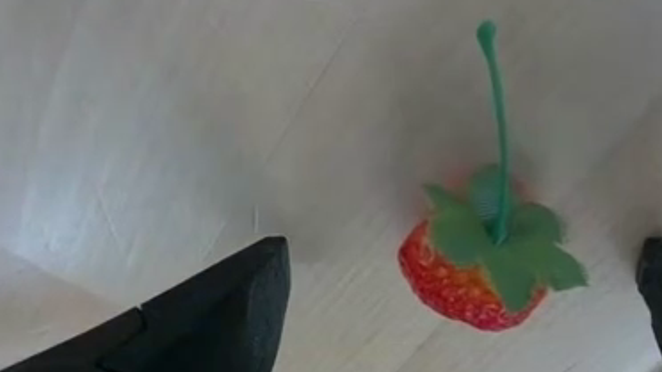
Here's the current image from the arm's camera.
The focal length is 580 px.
[request] Quick sanity check: is the strawberry near 484,262 closer than 3 cm to the end effector tips?
[A] No
[B] Yes
[reply] [B] Yes
